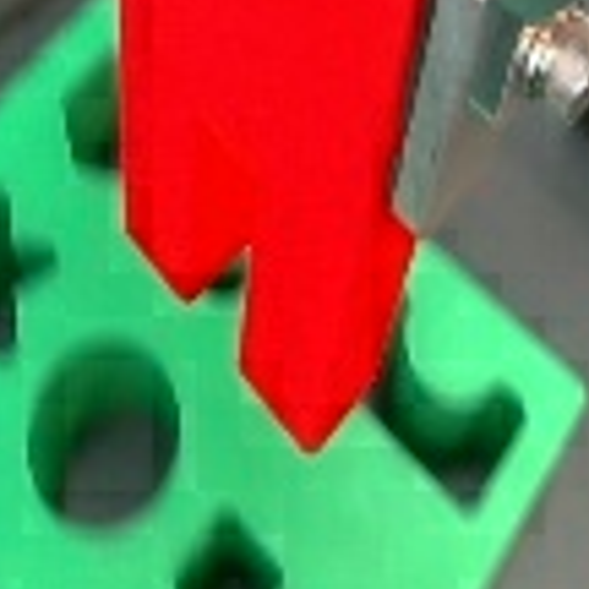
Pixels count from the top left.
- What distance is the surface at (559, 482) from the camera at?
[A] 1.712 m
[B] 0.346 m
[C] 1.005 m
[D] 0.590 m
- B
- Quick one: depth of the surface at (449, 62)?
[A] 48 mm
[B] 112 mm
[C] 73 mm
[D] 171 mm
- B
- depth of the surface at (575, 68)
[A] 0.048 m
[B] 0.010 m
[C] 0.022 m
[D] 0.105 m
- D
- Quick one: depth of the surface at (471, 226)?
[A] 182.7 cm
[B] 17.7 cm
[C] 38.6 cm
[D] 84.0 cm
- C
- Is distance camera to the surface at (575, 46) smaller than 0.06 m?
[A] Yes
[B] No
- B
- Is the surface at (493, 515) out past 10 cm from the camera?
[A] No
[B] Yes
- B
